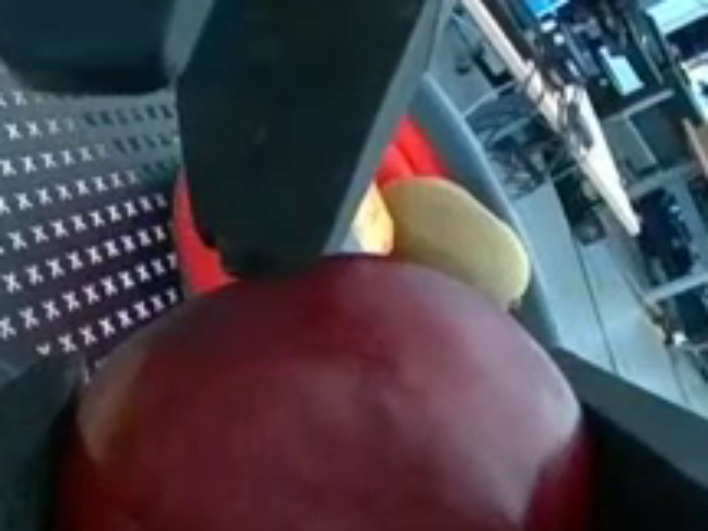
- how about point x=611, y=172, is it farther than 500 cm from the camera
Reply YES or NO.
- NO
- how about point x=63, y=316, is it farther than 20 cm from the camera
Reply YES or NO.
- YES
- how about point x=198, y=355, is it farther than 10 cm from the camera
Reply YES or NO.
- NO
